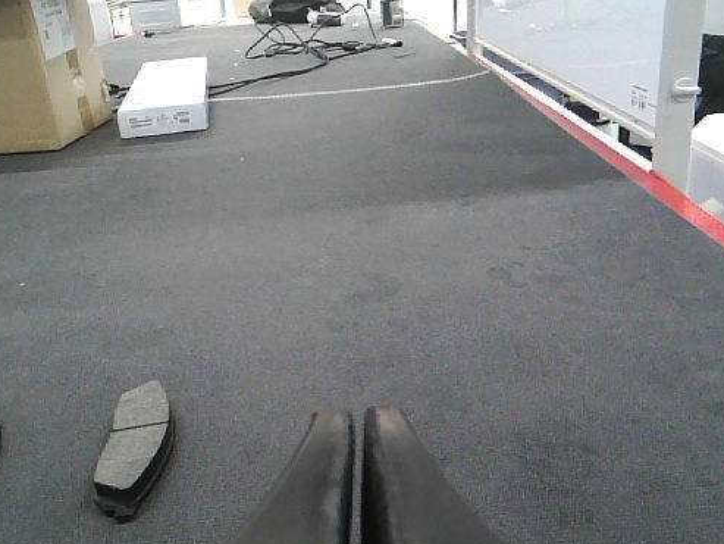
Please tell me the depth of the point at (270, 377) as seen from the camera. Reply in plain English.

About 488mm.

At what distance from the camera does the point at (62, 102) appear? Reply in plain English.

The depth is 1169mm.

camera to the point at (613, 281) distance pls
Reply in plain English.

Around 581mm.

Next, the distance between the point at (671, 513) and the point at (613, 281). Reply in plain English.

The distance is about 259mm.

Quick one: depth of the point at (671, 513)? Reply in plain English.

Close to 352mm.

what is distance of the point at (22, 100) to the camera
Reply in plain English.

The camera is 1128mm from the point at (22, 100).

